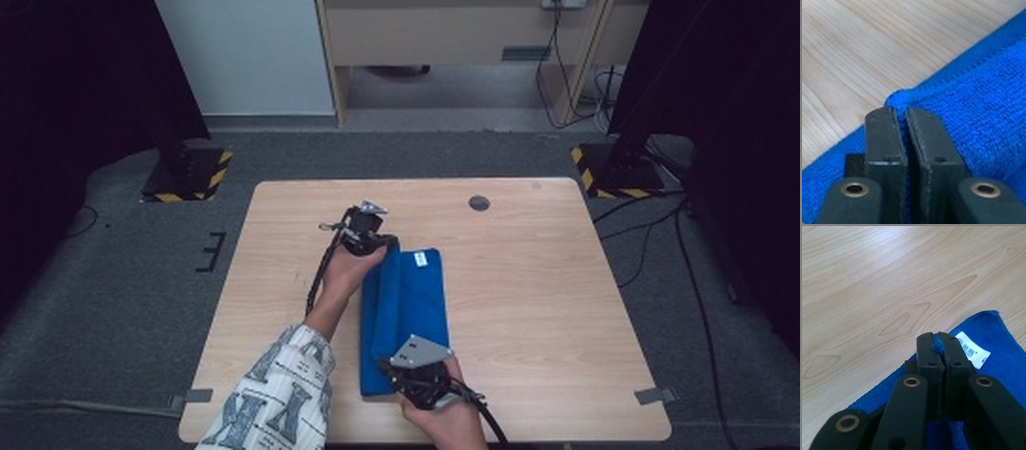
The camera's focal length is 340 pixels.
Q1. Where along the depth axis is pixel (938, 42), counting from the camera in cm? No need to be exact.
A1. 23

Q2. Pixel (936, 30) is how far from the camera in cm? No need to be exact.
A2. 24

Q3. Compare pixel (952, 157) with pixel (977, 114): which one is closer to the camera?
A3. pixel (952, 157)

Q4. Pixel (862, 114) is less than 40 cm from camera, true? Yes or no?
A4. yes

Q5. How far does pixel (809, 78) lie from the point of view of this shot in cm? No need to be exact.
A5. 21

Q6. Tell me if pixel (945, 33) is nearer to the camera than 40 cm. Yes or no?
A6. yes

